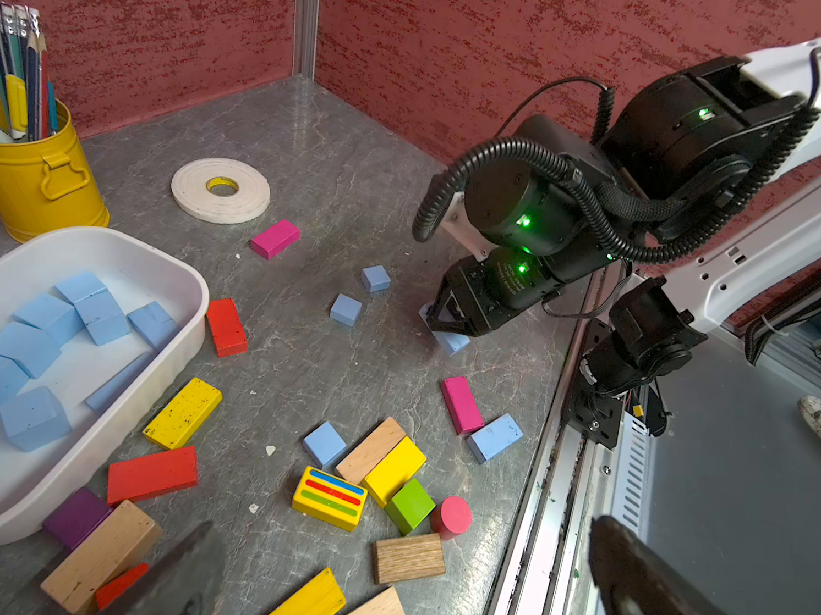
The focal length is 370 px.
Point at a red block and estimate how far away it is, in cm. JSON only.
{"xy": [163, 472], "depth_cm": 30.2}
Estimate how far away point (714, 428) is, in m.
0.53
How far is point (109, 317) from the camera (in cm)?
34.5
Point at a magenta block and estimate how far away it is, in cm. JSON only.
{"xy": [277, 239], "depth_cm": 48.3}
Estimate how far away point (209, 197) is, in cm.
49.7
